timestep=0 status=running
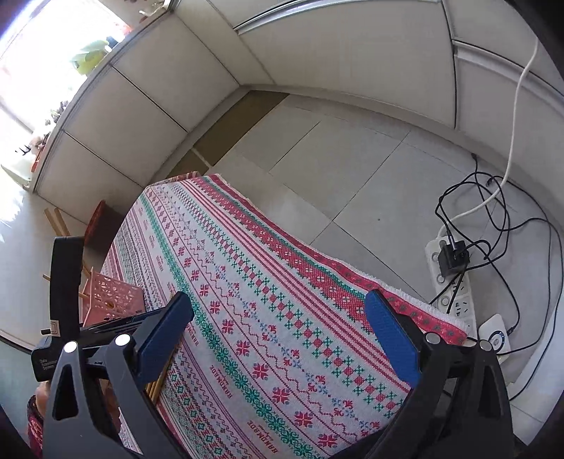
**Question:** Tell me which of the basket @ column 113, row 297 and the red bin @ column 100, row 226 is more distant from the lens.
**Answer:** the red bin

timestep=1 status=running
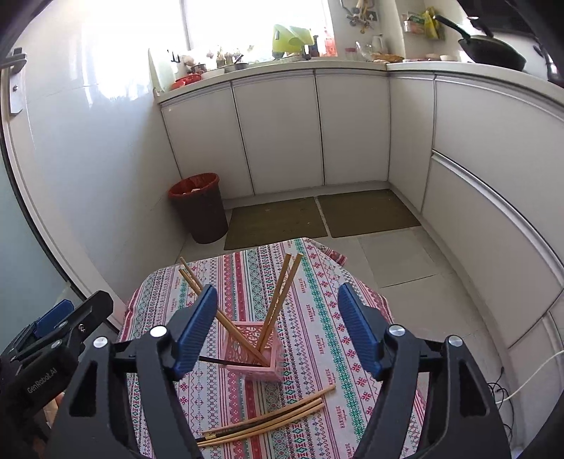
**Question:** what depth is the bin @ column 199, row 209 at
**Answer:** approximately 949 millimeters

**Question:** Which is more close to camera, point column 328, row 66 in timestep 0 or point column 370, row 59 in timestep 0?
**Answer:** point column 370, row 59 in timestep 0

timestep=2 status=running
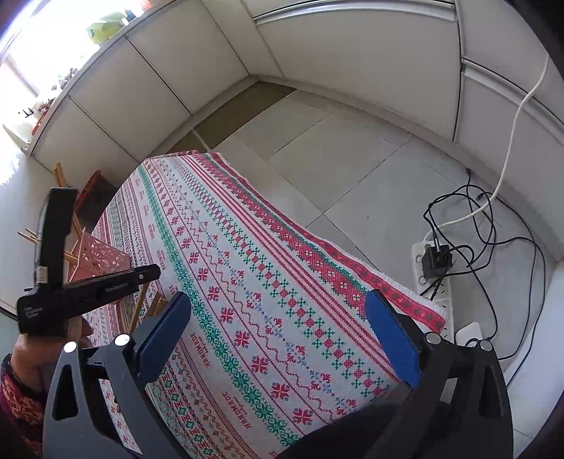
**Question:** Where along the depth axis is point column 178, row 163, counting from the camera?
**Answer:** approximately 378 millimeters

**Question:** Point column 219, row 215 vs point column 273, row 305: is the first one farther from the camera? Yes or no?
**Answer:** yes

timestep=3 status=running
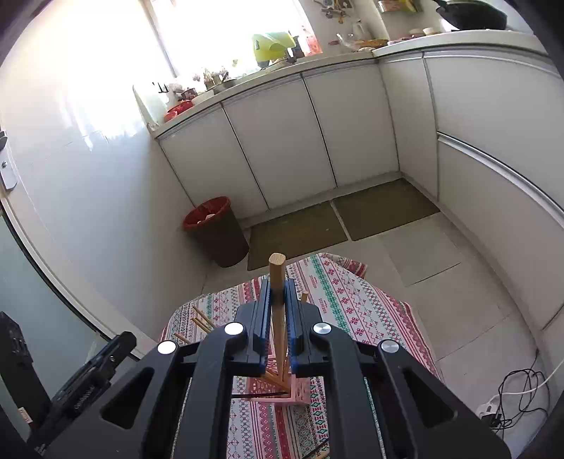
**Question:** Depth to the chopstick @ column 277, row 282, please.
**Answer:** approximately 116 millimeters

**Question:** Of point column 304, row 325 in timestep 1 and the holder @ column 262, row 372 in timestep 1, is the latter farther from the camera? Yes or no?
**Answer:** no

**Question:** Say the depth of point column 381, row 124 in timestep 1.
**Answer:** approximately 958 millimeters

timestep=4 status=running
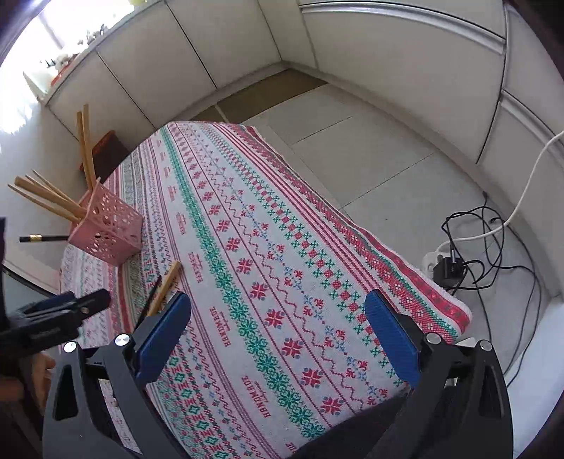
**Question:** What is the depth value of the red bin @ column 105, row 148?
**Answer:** approximately 684 millimeters

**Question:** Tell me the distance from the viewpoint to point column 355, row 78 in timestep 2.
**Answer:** approximately 466 millimeters

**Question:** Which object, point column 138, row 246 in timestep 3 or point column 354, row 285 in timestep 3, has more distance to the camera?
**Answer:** point column 138, row 246 in timestep 3

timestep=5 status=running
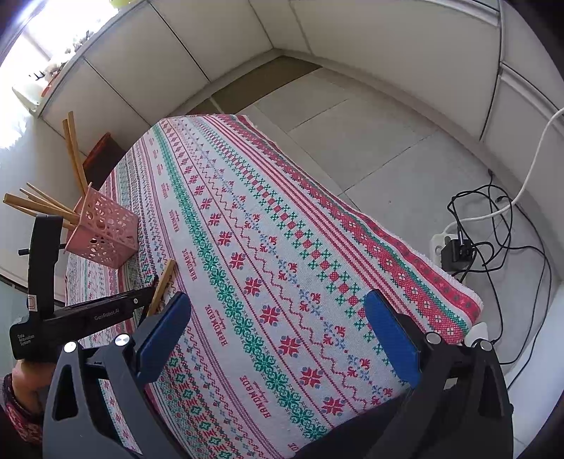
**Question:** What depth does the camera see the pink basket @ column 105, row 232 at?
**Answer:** approximately 211 millimeters

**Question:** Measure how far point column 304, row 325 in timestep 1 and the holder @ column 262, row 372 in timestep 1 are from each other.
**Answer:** approximately 152 millimeters

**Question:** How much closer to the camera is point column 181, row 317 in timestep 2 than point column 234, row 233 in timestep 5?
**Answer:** 111 millimeters

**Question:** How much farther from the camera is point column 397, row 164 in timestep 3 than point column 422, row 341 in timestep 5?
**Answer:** 1009 millimeters

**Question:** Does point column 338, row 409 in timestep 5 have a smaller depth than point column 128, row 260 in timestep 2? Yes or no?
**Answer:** yes

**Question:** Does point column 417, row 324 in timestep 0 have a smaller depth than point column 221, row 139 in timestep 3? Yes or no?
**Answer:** yes

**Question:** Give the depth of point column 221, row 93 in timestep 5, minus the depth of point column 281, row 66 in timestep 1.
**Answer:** 177 millimeters

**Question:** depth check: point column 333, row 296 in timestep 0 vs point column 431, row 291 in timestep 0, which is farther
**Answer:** point column 431, row 291 in timestep 0

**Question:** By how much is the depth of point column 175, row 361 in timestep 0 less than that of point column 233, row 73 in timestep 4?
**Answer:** 708 millimeters

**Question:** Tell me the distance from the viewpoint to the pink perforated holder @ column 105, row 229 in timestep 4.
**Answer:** approximately 206 millimeters

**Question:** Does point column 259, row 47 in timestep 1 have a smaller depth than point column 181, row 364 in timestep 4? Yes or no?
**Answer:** no

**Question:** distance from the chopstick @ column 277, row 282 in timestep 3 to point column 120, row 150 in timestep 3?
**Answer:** approximately 923 millimeters

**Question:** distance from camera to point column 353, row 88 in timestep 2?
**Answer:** approximately 517 millimeters

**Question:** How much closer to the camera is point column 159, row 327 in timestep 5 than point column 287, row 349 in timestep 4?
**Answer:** 76 millimeters

